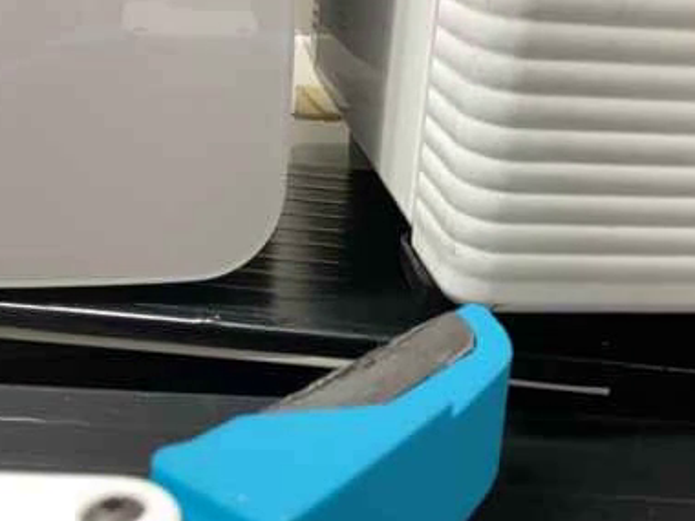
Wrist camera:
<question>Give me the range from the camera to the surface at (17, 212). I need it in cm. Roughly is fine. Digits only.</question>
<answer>19</answer>
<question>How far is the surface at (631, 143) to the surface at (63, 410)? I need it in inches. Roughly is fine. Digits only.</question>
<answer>5</answer>
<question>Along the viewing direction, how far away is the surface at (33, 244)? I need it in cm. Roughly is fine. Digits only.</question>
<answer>20</answer>
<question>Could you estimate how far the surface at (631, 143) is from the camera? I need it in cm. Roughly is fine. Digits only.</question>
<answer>15</answer>
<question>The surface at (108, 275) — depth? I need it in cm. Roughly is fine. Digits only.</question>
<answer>20</answer>
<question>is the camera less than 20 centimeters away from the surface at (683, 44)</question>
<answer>Yes</answer>
